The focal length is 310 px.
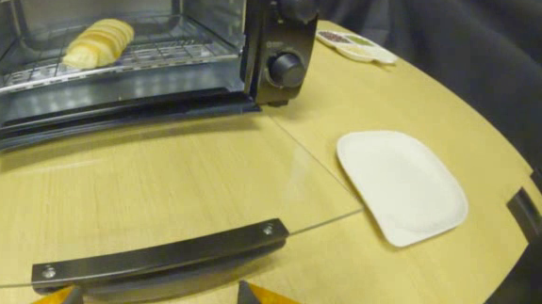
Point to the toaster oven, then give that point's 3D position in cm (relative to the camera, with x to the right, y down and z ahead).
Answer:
[286,25], at (2.3, -13.5, 27.3)

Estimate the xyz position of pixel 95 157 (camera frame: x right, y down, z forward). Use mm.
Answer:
(-156, 4, 246)

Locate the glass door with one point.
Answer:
(134, 198)

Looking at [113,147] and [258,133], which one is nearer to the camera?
[113,147]

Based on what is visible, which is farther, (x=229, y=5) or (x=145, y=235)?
(x=229, y=5)

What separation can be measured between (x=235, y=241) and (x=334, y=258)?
0.090 m

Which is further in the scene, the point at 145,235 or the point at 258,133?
the point at 258,133

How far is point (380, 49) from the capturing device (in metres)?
0.653

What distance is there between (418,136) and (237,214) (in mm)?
295

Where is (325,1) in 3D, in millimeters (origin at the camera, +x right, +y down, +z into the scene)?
(210, -516, 836)

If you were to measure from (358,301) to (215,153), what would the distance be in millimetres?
190

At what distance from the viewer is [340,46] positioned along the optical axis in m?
0.599

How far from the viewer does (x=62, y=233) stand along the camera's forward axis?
0.180 meters

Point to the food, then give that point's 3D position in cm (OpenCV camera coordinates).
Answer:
(98, 44), at (-13.5, -10.8, 21.5)

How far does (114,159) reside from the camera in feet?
0.819

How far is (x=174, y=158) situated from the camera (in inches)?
10.40

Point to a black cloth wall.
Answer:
[454,38]

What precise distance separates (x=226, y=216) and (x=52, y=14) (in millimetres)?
370

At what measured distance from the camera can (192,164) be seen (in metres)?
0.264

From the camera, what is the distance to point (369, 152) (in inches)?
12.46

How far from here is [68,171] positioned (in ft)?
0.744
